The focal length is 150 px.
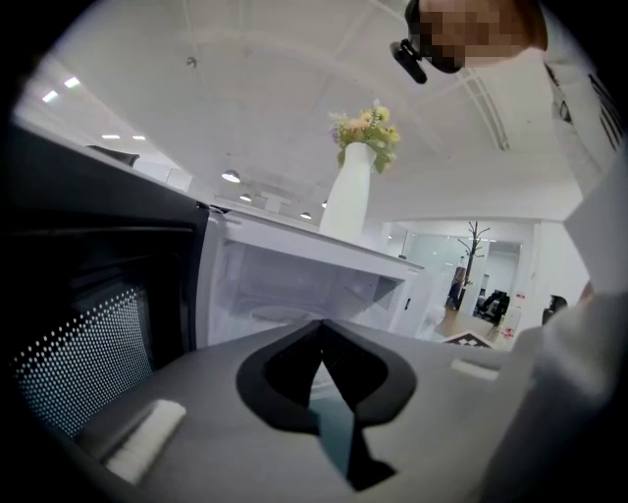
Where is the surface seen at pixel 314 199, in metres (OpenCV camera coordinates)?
(-0.058, -2.007, 5.627)

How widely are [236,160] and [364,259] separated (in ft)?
17.33

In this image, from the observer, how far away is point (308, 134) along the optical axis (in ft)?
9.27

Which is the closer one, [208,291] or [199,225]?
[199,225]

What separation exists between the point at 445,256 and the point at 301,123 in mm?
5192

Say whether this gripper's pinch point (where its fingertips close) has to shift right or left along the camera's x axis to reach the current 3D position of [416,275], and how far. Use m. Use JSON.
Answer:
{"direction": "right", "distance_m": 0.175}

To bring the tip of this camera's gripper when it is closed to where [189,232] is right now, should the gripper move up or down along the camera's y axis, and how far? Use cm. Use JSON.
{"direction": "up", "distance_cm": 6.8}

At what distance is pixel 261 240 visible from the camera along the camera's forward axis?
15.0cm

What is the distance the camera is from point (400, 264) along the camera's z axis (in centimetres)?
21.7

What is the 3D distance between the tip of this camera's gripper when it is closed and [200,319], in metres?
0.14

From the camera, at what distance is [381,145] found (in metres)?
0.27

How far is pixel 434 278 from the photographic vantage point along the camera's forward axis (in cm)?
21.7

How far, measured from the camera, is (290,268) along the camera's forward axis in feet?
1.43

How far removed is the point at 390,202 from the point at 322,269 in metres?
3.73

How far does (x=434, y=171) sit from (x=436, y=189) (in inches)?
16.92

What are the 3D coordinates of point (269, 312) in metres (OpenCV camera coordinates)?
(-0.115, 0.153, 0.340)

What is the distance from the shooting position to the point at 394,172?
3.29 meters

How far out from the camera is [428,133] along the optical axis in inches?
75.67

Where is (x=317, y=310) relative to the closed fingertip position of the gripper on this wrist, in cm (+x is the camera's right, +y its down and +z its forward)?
(-0.4, 13.0, 32.3)

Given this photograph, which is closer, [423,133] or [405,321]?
[405,321]

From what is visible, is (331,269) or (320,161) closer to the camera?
(331,269)

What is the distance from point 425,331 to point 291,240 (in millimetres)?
302

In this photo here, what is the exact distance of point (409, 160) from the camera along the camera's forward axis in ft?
9.23

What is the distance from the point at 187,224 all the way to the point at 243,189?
6.48 meters

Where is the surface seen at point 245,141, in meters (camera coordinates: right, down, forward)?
(-1.832, -2.851, 3.139)

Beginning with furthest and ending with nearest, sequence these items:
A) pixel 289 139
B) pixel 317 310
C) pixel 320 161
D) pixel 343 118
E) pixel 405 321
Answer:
pixel 320 161 → pixel 289 139 → pixel 317 310 → pixel 343 118 → pixel 405 321

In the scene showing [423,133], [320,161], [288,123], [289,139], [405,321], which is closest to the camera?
[405,321]
